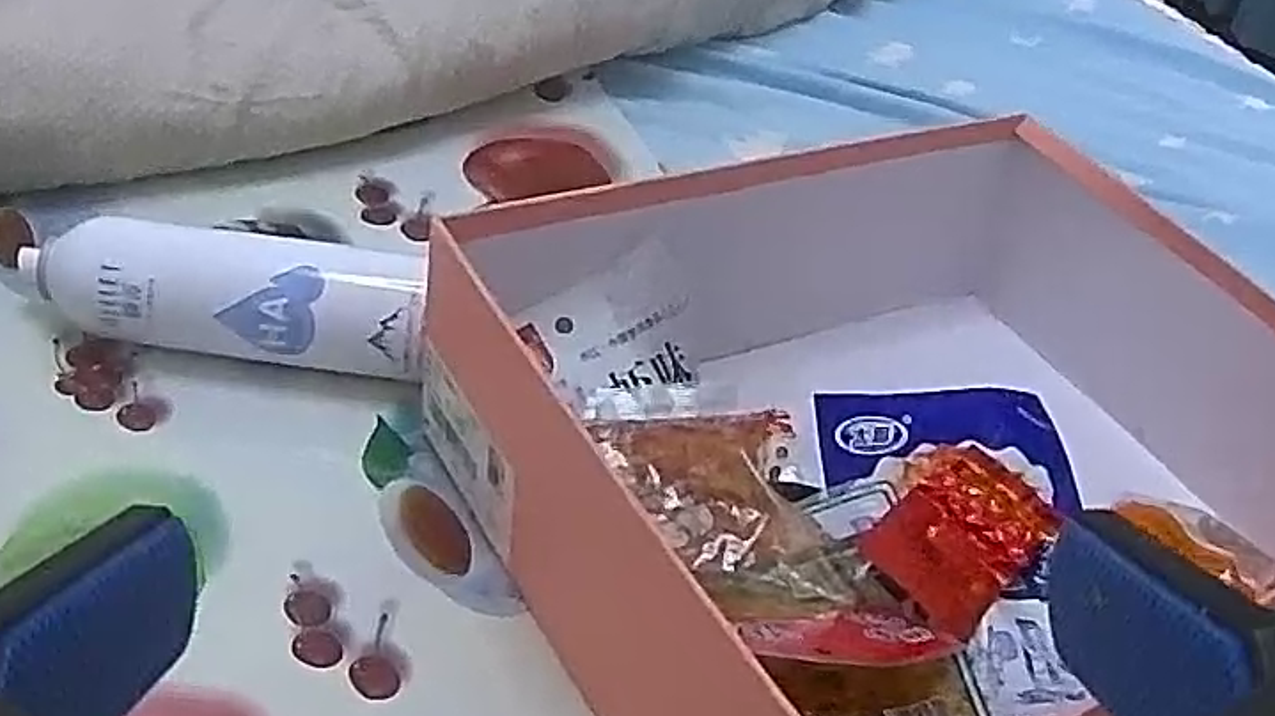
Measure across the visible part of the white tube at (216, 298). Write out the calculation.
Physical size ≈ 6.1 cm
Opposite edges: (211, 357), (224, 227)
Size in pixels = √((224 - 211)² + (357 - 227)²) = 131 px
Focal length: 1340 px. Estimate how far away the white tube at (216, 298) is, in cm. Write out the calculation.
Distance = focal length × physical size / size in pixels = 1340 × 6.1 / 131 = 62.4 cm
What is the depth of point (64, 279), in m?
0.584
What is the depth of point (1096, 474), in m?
0.623
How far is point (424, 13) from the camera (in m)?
0.775
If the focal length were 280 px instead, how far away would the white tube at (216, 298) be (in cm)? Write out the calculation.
Distance = focal length × physical size / size in pixels = 280 × 6.1 / 131 = 13.0 cm
